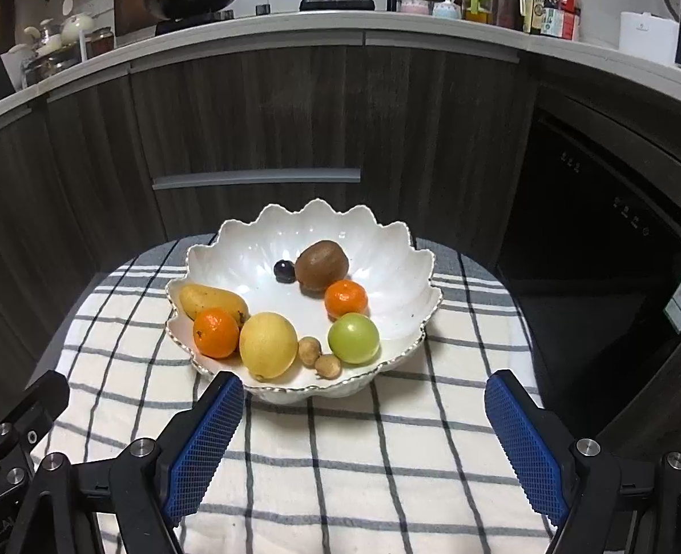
Operator: Less than 420 millimeters between the lens and the spot at <107, 249>?
Robot: no
Operator: Which has more distance from the camera: the spot at <234, 177> or the spot at <490, 302>?
Robot: the spot at <234, 177>
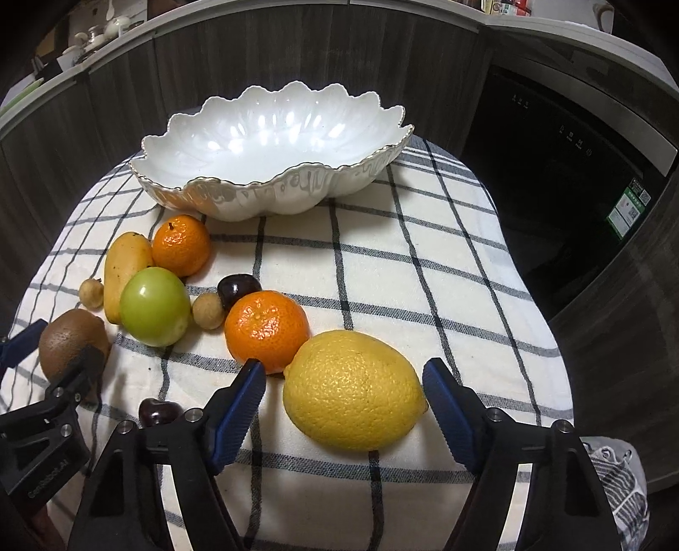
Operator: Less than 70 millimeters between the lens and the spot at <395, 308>?
Robot: no
Operator: Which has more distance from the camera: the spot at <195, 186> or the spot at <172, 207>?
Robot: the spot at <172, 207>
